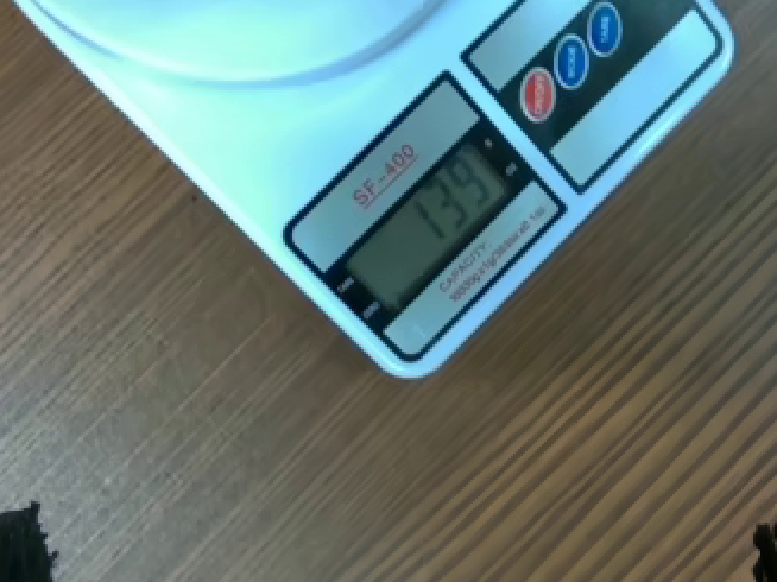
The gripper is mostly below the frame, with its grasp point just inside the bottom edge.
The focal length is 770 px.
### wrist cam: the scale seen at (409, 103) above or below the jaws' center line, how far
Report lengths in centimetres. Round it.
up by 2 cm

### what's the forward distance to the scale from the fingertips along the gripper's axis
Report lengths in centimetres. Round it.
15 cm

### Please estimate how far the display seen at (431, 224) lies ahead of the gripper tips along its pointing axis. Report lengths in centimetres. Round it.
14 cm

